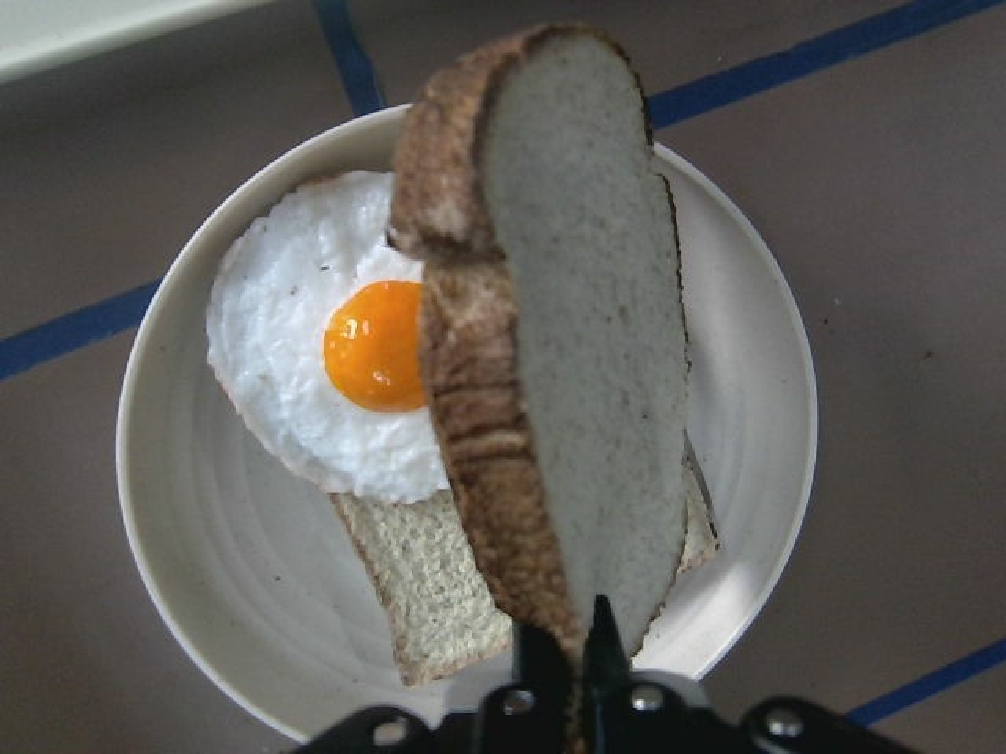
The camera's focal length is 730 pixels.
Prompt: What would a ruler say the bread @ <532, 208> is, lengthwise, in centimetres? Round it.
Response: 12 centimetres.

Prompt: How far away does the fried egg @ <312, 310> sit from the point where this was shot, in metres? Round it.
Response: 0.19 metres.

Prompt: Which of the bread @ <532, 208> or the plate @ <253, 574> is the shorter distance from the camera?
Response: The bread.

